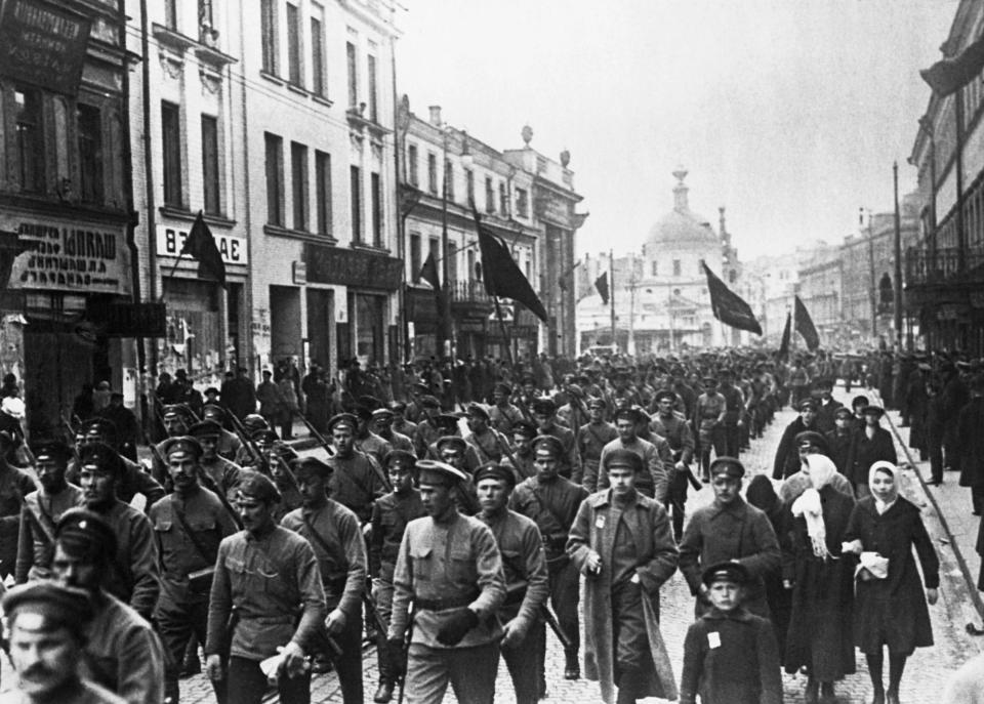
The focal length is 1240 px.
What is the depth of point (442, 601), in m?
6.13
